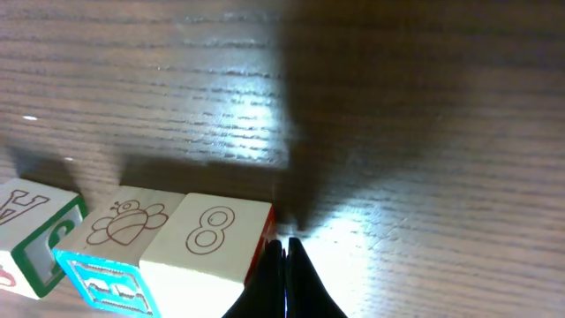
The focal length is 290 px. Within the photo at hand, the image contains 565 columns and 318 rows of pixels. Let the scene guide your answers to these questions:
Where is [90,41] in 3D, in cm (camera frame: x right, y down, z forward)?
(-5.1, -3.1, 7.7)

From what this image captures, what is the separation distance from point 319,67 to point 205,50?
0.094ft

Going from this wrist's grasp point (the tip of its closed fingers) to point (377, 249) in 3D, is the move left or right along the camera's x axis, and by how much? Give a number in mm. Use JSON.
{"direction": "right", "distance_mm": 32}

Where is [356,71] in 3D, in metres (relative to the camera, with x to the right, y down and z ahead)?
(0.018, -0.020, 0.066)

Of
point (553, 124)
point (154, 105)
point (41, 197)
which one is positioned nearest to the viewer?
point (553, 124)

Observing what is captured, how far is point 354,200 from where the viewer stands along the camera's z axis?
8.6 cm

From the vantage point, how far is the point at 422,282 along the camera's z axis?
3.86 inches

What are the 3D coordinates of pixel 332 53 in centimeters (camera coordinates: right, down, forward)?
(1.2, -2.4, 6.5)

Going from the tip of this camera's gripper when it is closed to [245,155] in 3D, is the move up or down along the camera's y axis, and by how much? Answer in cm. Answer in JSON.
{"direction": "up", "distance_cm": 3.5}

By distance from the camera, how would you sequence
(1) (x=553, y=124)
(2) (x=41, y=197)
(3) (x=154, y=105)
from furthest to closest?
(2) (x=41, y=197)
(3) (x=154, y=105)
(1) (x=553, y=124)

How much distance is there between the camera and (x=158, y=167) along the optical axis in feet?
0.32

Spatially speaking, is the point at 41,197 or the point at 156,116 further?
the point at 41,197

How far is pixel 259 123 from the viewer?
3.11 inches

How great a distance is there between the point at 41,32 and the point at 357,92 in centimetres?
8.7

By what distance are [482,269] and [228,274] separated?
0.08 metres

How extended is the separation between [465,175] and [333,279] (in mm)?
61

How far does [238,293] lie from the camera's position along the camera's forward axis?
7.3cm

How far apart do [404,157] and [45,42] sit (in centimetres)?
10.4

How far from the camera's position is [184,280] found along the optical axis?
0.07 meters

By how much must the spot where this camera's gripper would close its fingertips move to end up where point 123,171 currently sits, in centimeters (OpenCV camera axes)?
(-5.5, -3.0, 0.6)

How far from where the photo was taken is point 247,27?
6.6cm

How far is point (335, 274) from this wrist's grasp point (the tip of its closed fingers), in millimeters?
25

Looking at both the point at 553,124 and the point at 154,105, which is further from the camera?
the point at 154,105

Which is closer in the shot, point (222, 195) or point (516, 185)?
point (516, 185)

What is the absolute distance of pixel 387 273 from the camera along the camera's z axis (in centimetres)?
10.0

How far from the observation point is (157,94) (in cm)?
8.1

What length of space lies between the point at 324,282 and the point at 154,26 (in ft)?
0.33
